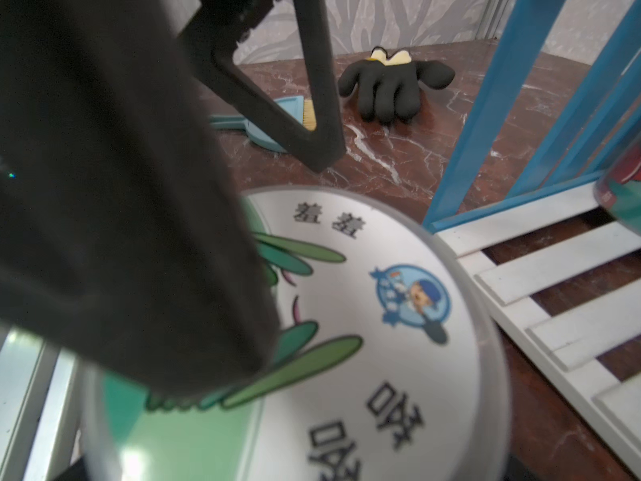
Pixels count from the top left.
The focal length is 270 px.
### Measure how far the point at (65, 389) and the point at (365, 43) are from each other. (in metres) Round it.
Roughly 0.69 m.

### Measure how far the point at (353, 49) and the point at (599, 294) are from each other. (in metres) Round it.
Roughly 0.60 m.

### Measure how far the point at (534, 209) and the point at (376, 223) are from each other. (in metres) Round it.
Roughly 0.18 m.

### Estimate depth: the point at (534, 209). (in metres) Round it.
0.20 m, roughly.

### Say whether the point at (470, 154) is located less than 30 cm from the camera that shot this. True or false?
True

